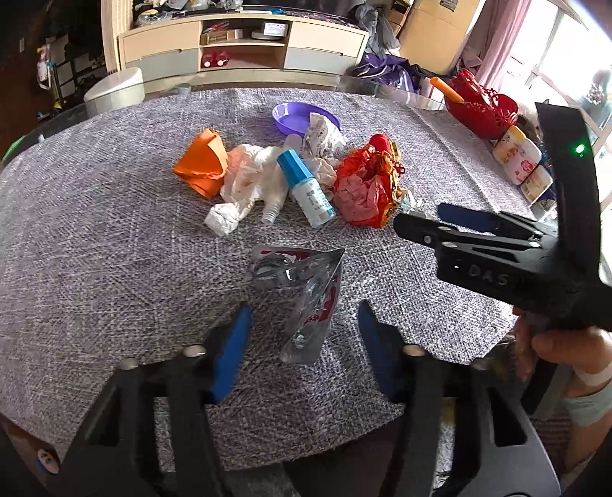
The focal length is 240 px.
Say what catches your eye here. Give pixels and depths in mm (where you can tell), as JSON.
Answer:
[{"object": "grey tablecloth", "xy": [96, 249]}, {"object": "orange paper", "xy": [201, 164], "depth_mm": 140}, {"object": "red-orange wrapper", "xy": [363, 187], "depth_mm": 165}, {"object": "blue-capped bottle", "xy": [306, 189], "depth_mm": 153}, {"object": "clear crumpled plastic bag", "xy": [306, 292]}]

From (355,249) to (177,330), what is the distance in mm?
129

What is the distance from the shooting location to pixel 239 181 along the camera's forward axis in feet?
0.524

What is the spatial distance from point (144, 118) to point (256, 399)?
31.3 centimetres

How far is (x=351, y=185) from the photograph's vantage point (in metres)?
0.168

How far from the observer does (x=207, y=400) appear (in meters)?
0.061

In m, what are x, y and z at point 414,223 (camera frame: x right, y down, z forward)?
(0.073, -0.016, 0.148)

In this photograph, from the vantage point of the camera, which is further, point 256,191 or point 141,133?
point 141,133

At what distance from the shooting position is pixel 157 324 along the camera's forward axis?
0.364 feet

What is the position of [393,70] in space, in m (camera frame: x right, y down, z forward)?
(0.596, -1.211, 1.205)

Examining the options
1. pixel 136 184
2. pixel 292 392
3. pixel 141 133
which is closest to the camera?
pixel 292 392

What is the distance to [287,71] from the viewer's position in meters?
1.137

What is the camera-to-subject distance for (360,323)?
113 mm

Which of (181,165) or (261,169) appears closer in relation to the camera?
(181,165)

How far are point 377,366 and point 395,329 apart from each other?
0.060ft

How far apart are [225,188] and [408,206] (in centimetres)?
15.4

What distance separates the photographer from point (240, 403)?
10.0 centimetres

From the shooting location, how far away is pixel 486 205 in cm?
24.9
